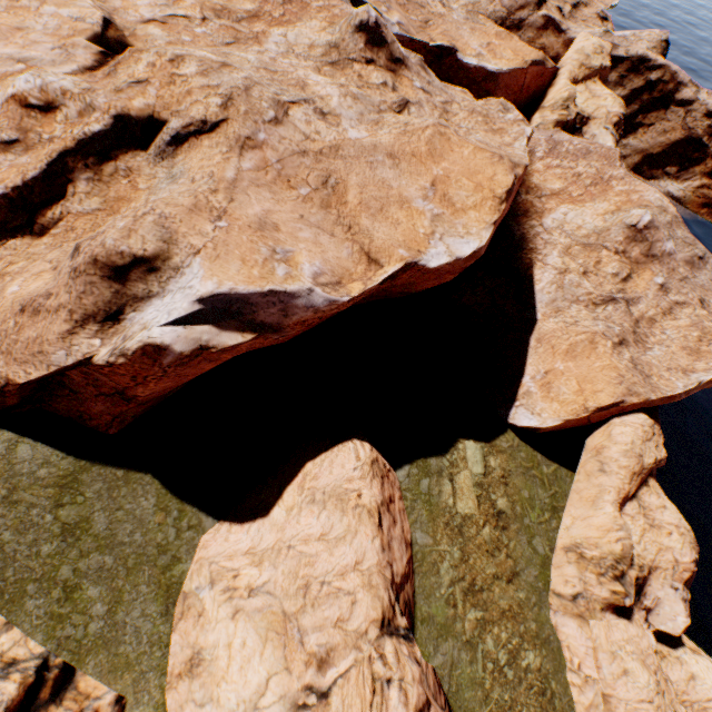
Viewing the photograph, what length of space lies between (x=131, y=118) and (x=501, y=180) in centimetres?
1946

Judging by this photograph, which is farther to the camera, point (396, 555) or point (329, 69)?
point (329, 69)

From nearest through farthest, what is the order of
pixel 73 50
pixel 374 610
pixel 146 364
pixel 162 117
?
pixel 146 364
pixel 374 610
pixel 162 117
pixel 73 50

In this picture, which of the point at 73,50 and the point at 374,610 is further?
the point at 73,50

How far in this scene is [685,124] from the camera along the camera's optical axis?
45.9m

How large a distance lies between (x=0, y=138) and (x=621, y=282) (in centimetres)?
3899

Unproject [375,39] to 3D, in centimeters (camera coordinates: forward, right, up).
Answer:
(2794, 153, 2484)

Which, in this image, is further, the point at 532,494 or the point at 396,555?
the point at 532,494

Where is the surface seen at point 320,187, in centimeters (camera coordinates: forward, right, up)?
(1920, -189, 909)

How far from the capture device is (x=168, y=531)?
13805 mm

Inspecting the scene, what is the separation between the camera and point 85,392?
44.2ft

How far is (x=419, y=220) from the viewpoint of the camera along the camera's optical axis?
1902 centimetres

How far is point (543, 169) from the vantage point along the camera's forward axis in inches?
1344

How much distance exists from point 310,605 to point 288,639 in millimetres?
1145

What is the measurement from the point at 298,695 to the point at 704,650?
85.4ft

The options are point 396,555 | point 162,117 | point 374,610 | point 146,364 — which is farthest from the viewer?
point 162,117

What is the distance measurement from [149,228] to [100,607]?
13.5 meters

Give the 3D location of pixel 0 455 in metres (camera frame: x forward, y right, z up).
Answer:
(12.69, -12.67, -3.55)

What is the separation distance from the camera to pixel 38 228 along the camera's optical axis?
1549cm

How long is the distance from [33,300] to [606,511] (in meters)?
28.8

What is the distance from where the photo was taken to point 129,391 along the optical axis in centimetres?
1305

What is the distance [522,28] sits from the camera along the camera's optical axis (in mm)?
50250

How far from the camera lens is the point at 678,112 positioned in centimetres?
4625
